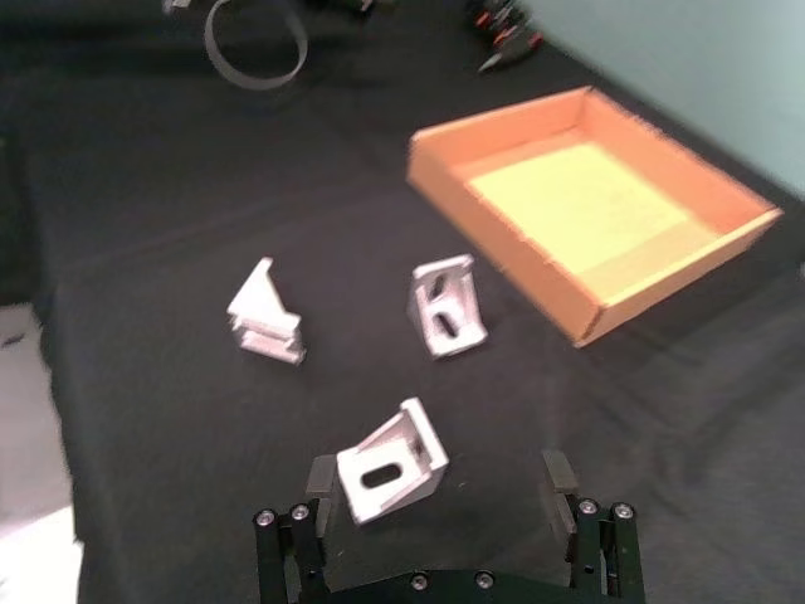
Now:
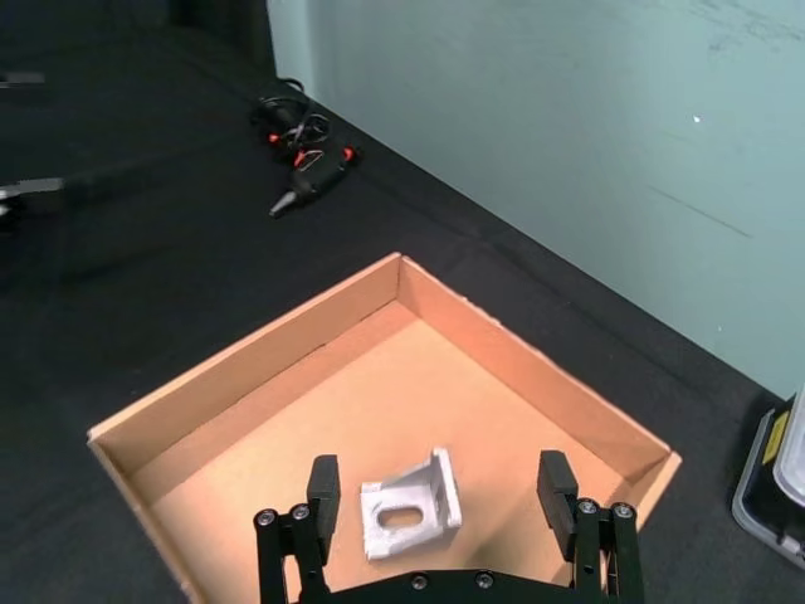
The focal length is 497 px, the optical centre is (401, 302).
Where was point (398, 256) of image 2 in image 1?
[586, 90]
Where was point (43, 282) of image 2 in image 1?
[338, 84]
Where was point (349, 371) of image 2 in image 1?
[543, 159]
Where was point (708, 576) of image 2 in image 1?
[781, 294]
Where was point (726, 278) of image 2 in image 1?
out of view
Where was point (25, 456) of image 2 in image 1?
[355, 162]
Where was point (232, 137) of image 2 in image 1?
[443, 22]
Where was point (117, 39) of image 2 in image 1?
out of view
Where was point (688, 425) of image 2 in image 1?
[781, 228]
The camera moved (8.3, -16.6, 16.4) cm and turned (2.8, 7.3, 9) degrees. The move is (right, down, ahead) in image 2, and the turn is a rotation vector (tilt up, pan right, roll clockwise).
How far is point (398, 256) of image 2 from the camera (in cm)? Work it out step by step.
In image 1: (586, 90)
Lens distortion: small
With the camera's turn undone = (586, 90) rotated by (-2.8, -7.3, -9) degrees = (483, 105)
Parallax in y = 105 - 256 = -151 px
Pixels from centre = 105 - 302 = -197 px
Depth = (focal length · move down - pixels from centre · move ahead) / parallax = (497 · (-16.6) - (-197) · 16.4) / (-151) = (-8250.2 - (-3230.8)) / (-151) = -5019.4 / (-151) = 33.2 cm
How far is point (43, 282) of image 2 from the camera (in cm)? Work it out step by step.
In image 1: (338, 84)
Lens distortion: small
With the camera's turn undone = (338, 84) rotated by (-2.8, -7.3, -9) degrees = (242, 124)
Parallax in x = 242 - 43 = 199 px
Pixels from centre = 242 - 401 = -159 px
Depth = (focal length · move right - pixels from centre · move ahead) / parallax = (497 · 8.3 - (-159) · 16.4) / 199 = (4125.1 - (-2607.6)) / 199 = 6732.7 / 199 = 33.8 cm
